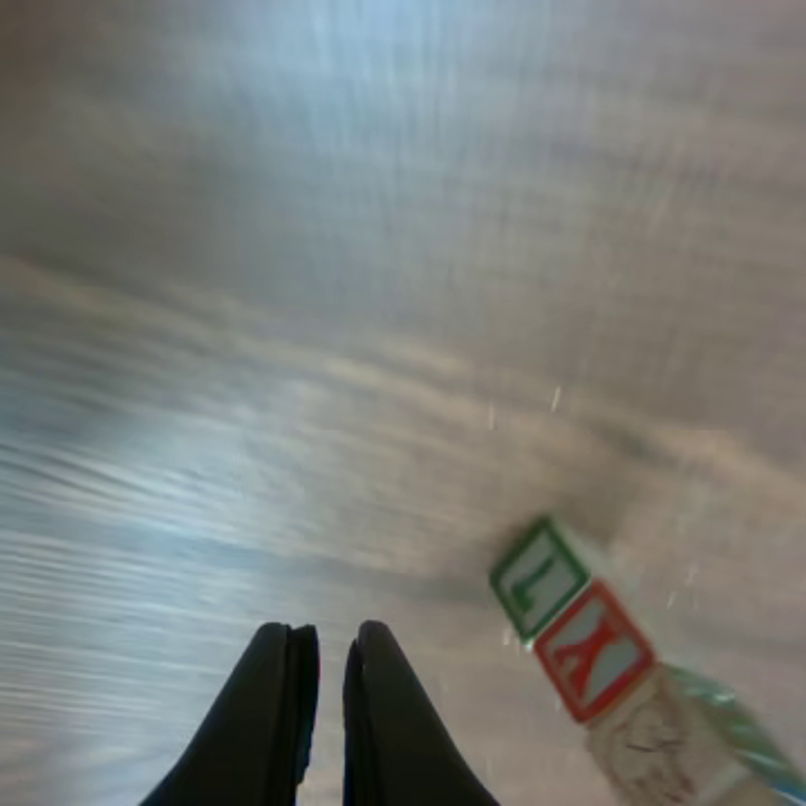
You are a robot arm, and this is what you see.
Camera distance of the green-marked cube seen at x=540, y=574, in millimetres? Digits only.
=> 228
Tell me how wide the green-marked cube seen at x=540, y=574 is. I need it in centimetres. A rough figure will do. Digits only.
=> 3
